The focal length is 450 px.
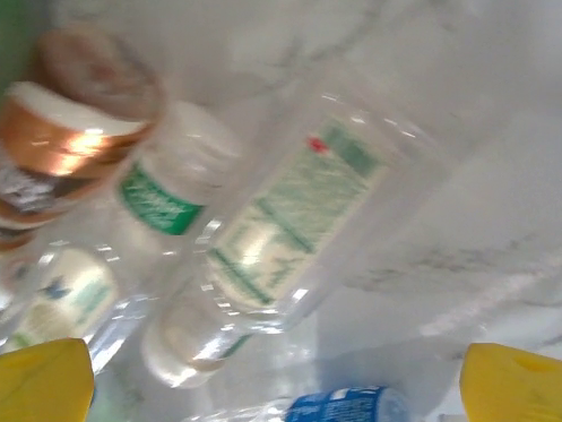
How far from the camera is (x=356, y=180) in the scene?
5.59 inches

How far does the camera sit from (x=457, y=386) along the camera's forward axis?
209 millimetres

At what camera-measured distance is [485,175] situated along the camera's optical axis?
0.182 metres

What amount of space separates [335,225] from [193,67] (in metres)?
0.116

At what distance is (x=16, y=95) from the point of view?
177 mm

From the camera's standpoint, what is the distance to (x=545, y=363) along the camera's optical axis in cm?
8.2

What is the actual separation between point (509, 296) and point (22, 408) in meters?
0.183

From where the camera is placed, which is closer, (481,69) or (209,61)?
(481,69)

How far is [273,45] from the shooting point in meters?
0.198

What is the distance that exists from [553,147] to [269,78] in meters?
0.120

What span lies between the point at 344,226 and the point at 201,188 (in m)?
0.073

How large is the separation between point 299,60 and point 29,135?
118 mm

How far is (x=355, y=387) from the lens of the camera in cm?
20.6

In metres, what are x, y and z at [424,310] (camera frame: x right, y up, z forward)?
(0.065, -0.045, 0.205)

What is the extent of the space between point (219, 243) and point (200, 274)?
0.022 meters

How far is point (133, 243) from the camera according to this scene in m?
0.252

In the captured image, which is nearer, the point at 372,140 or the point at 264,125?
the point at 372,140

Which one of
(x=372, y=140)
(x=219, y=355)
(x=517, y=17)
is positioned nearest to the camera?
(x=372, y=140)

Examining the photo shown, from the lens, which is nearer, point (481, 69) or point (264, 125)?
point (481, 69)

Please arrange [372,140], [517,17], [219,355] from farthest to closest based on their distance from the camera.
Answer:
1. [219,355]
2. [517,17]
3. [372,140]

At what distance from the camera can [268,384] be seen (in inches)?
9.68

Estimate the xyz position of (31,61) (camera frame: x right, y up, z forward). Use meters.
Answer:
(-0.100, 0.060, 0.173)

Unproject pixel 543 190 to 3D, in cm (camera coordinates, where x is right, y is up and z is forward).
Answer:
(10.4, 0.8, 17.6)
